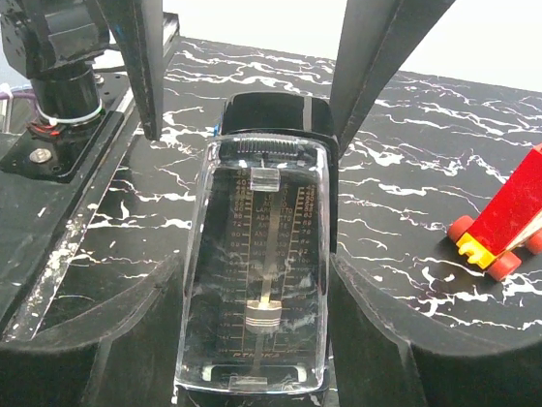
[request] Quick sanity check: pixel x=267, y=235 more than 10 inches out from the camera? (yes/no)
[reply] No
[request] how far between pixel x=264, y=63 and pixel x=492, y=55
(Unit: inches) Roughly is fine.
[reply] About 15 inches
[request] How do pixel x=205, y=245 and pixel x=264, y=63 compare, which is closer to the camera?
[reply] Pixel x=205, y=245
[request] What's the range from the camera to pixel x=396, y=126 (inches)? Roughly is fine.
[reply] About 20 inches
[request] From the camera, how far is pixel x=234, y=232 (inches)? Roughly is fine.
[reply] About 5 inches
